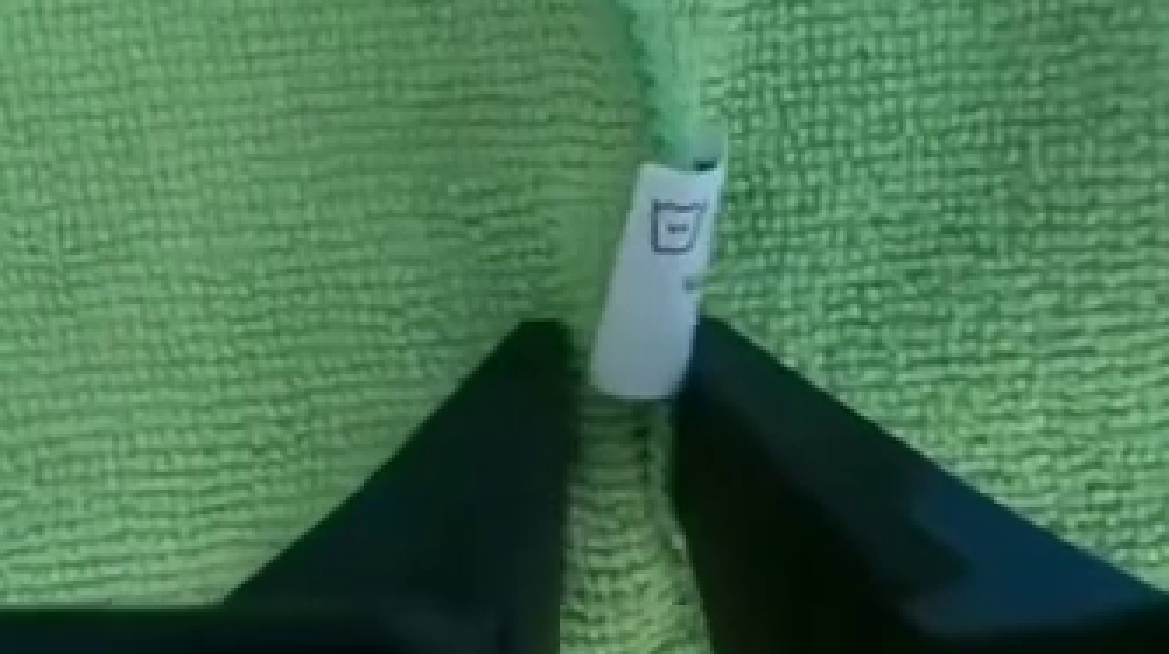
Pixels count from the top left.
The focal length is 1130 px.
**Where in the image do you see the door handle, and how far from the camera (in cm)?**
no door handle visible

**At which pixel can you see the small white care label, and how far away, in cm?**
[670, 271], 9.3 cm

